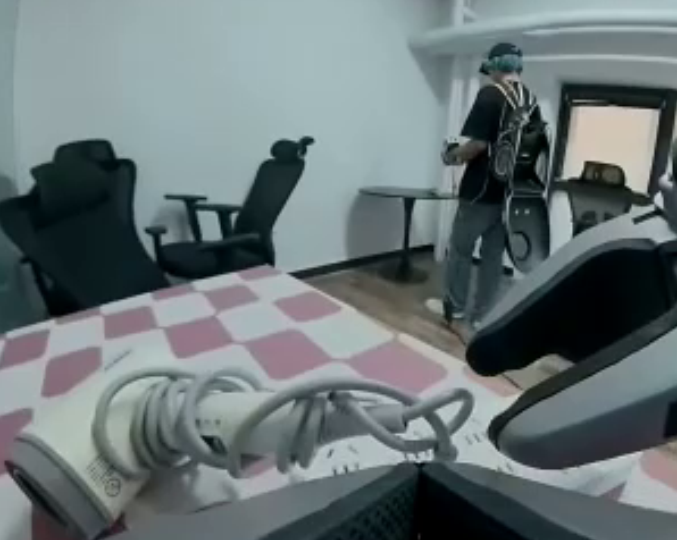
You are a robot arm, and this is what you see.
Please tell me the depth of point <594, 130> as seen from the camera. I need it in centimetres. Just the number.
222.7
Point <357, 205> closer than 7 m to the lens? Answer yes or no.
Yes.
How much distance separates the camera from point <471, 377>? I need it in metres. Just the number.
0.294
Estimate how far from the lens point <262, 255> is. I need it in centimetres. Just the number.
189.0
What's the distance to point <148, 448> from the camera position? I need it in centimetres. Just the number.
17.0
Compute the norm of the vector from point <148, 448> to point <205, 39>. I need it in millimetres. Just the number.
2315
